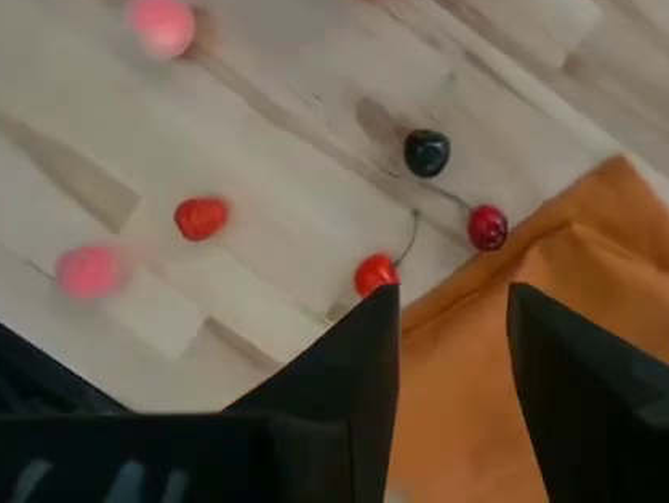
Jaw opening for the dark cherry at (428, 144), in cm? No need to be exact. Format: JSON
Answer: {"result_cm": 2}
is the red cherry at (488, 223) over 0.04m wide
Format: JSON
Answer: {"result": false}
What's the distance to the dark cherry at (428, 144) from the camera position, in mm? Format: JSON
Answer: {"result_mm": 255}
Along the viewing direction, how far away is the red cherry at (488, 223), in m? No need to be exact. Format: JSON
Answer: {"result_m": 0.27}
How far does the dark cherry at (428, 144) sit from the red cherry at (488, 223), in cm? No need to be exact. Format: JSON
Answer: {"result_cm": 5}
